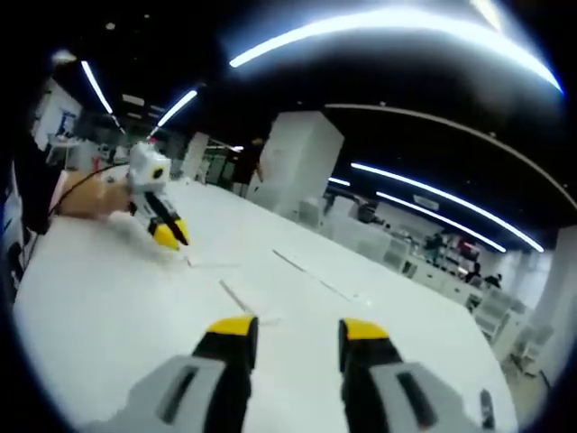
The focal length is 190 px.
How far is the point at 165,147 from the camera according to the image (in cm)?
409.2

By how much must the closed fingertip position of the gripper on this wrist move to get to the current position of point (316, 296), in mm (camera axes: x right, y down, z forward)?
(30, 73, 213)

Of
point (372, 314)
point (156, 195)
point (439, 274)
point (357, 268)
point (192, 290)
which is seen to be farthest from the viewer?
point (439, 274)

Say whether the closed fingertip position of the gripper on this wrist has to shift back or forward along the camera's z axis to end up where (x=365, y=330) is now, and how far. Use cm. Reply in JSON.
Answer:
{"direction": "back", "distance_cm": 4.7}

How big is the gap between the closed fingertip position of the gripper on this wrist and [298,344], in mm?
112

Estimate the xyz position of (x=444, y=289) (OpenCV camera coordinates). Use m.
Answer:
(1.610, 0.659, 1.506)

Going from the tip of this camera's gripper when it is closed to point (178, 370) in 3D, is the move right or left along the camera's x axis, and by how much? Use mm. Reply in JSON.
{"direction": "left", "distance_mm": 54}

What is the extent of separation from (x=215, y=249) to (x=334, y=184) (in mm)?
4874

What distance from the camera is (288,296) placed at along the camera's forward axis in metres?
0.306

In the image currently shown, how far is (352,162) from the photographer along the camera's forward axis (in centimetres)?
452.1

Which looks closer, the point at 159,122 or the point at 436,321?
the point at 436,321

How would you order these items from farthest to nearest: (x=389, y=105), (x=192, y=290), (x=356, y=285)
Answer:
(x=389, y=105), (x=356, y=285), (x=192, y=290)

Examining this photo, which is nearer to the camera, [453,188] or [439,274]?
[439,274]

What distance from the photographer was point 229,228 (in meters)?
0.565

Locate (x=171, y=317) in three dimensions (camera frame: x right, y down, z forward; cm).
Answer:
(-13.5, 9.7, 15.8)

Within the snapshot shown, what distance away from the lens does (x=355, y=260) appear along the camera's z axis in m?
0.755

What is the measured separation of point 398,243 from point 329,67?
245.9 cm

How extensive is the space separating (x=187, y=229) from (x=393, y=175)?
4.646 meters

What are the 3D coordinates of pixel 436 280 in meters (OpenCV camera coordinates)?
(1.549, 0.577, 1.592)

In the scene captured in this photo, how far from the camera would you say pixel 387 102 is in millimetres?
2138

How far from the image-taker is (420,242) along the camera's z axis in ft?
12.586

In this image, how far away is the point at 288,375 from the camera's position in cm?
14.7

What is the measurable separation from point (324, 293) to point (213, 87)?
4.353 meters

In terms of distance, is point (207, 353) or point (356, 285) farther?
point (356, 285)

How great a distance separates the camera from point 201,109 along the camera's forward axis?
383.5cm

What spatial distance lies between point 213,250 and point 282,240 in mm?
310

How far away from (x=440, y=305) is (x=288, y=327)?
66.3cm
